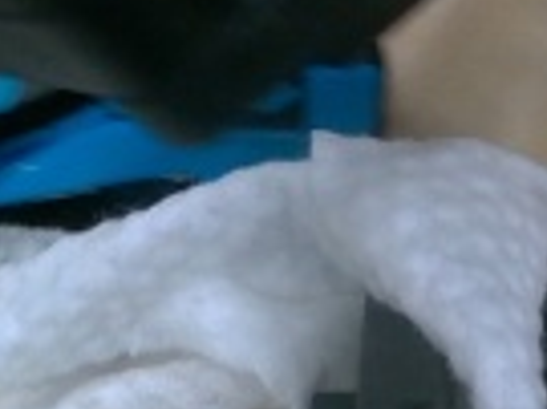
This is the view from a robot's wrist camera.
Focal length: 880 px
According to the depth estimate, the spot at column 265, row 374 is 87mm from the camera.
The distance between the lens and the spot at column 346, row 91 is 115mm.
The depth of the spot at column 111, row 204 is 103mm.
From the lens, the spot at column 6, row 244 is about 94mm away.
